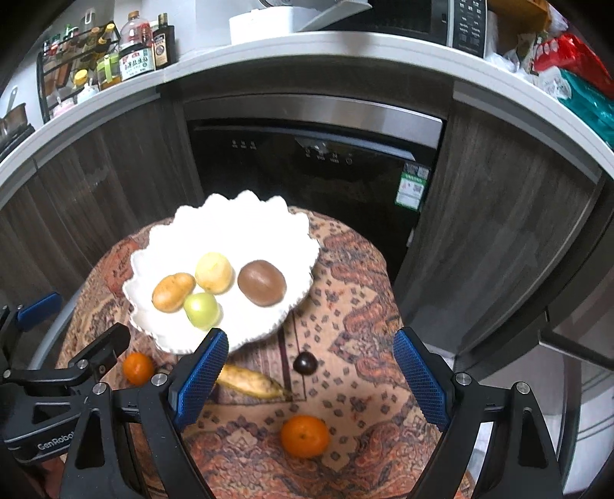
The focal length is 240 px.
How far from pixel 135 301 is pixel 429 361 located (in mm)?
332

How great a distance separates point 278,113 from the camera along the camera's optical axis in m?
0.378

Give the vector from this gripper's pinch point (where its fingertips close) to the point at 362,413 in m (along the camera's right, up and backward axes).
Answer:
(0.056, -0.129, -0.093)

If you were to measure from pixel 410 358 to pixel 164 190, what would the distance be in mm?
701

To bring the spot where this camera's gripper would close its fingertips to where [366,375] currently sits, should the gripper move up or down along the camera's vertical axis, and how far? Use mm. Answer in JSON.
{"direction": "down", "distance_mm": 94}

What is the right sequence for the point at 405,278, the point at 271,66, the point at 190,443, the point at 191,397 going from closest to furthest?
the point at 191,397, the point at 190,443, the point at 271,66, the point at 405,278

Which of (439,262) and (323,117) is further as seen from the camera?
(439,262)

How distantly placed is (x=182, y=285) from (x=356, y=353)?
0.835ft

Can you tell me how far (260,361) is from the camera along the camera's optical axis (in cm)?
26.9

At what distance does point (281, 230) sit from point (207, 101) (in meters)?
0.375

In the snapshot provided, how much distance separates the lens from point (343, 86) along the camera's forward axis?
29.6 cm

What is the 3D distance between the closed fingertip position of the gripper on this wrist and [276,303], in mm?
184

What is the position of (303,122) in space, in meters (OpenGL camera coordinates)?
(-0.012, 0.260, -0.376)

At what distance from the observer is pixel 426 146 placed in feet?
1.003

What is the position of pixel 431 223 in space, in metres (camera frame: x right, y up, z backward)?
(0.228, 0.077, -0.399)

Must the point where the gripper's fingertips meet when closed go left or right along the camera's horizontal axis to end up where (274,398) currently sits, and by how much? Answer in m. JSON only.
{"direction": "left", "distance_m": 0.042}

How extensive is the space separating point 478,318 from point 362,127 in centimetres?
53.5

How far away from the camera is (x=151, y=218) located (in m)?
0.549

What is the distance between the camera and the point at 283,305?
296 millimetres

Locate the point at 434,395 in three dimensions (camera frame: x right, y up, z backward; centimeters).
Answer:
(4.5, -4.7, -6.7)

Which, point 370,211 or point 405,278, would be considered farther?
point 405,278

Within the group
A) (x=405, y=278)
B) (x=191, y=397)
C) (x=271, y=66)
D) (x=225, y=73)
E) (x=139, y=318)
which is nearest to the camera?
(x=191, y=397)

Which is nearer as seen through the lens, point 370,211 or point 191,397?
point 191,397

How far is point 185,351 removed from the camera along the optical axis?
0.704 ft

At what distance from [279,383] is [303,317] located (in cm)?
9.5

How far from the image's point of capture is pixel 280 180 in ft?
1.638

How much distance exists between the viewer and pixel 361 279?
1.142 feet
